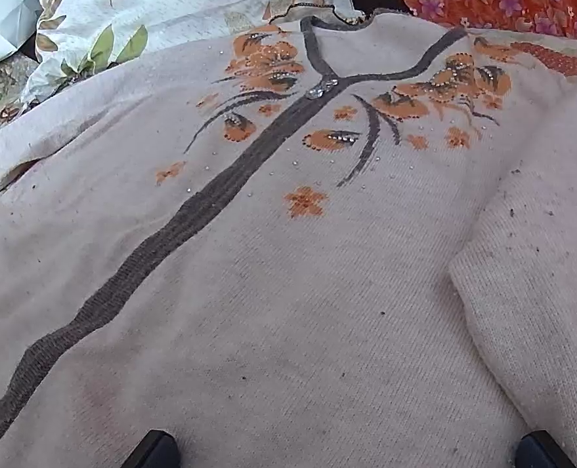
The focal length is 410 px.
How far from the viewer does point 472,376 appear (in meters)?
0.102

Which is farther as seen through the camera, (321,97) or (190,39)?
(190,39)

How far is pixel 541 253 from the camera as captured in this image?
4.30 inches

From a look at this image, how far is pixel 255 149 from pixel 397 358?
0.434ft

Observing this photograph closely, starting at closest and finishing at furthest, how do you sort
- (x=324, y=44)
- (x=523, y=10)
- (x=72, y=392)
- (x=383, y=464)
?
(x=383, y=464), (x=72, y=392), (x=324, y=44), (x=523, y=10)

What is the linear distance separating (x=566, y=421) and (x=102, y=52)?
518mm

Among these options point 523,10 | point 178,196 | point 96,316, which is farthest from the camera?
point 523,10

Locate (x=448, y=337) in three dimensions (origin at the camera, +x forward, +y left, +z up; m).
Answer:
(0.112, -0.048, -0.030)

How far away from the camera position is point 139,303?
5.44 inches

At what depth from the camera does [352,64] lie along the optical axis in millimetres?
282

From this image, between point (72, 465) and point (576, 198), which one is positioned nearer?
point (72, 465)

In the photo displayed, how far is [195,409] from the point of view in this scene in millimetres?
106

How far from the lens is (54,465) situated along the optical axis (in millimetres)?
95

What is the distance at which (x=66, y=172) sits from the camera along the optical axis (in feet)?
0.842

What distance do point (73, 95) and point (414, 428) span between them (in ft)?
1.242

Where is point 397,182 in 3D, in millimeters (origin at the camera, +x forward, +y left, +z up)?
(171, -47, 23)

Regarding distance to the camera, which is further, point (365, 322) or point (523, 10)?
point (523, 10)

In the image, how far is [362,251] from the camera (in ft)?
0.468

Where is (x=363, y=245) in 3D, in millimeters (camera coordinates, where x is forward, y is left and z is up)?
(145, -27, -4)

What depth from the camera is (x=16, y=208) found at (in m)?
0.242

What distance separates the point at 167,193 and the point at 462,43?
0.724 ft

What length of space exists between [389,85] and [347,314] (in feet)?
0.590

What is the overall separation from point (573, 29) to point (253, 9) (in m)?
0.375
